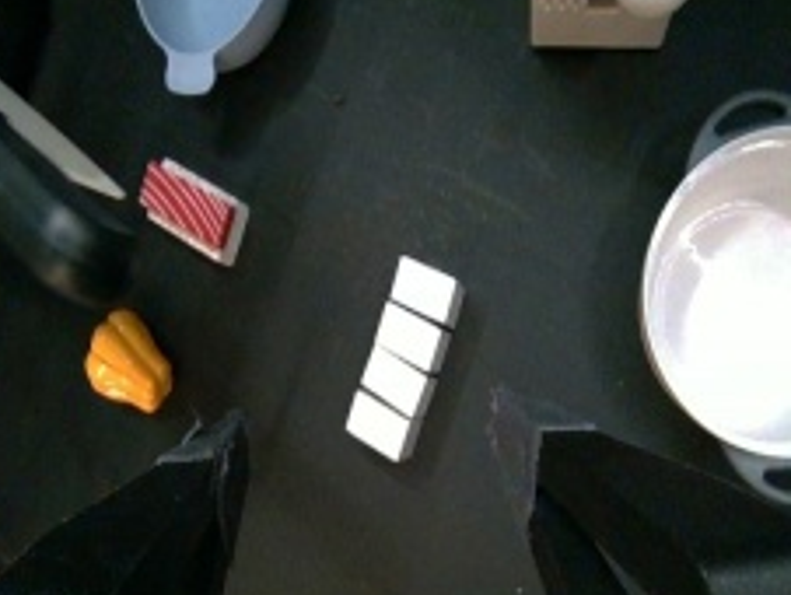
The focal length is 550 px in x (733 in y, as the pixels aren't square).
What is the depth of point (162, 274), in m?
0.508
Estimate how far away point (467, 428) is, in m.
0.394
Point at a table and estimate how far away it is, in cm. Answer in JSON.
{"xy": [316, 271], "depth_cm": 44.4}
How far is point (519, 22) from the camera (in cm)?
38.6
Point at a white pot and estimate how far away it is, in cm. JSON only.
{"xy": [736, 285], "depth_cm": 32.6}
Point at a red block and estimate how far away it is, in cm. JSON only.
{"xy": [197, 208], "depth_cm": 45.6}
